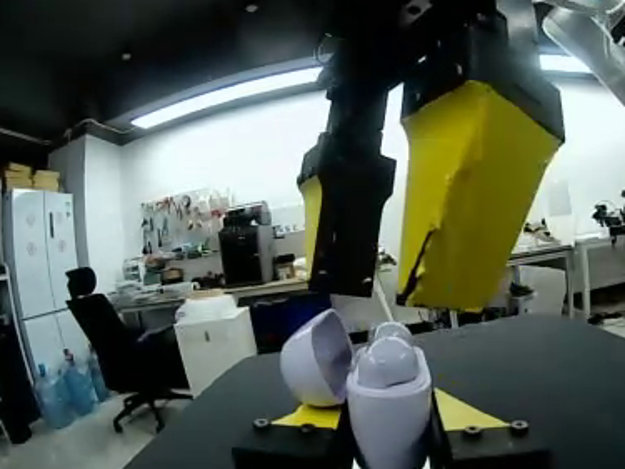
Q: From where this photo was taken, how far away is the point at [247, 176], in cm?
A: 334.0 cm
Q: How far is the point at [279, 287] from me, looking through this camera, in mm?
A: 2626 mm
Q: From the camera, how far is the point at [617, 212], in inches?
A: 84.4 in
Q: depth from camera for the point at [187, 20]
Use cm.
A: 279.0 cm
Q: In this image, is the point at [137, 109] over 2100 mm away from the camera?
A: yes
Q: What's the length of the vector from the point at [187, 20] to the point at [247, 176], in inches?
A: 66.9 in
